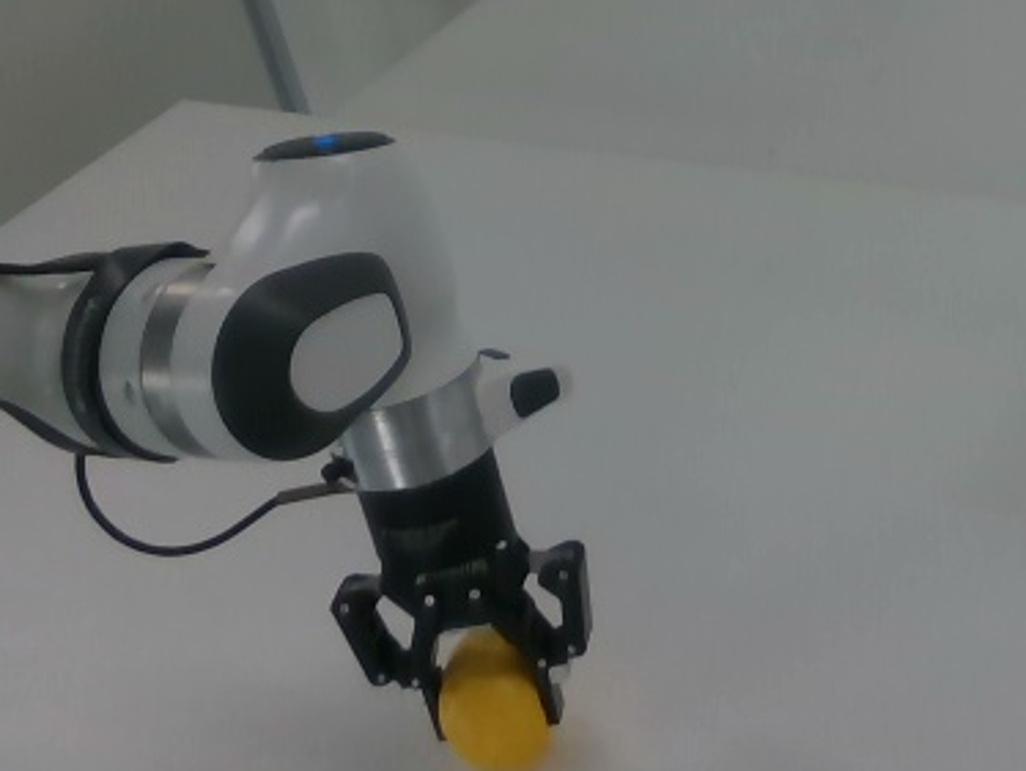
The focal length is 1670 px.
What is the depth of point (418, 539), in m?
0.860
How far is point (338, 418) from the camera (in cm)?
75.8
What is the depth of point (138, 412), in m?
0.752
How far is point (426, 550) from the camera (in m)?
0.863
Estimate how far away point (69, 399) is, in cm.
77.0
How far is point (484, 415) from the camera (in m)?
0.859
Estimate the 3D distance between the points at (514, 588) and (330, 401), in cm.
19.9
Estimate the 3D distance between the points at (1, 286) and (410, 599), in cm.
28.1
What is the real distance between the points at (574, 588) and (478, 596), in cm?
5.1
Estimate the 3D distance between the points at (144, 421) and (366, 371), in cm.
10.1
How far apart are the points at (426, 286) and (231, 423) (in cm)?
12.9
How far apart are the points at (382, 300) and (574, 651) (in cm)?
24.9
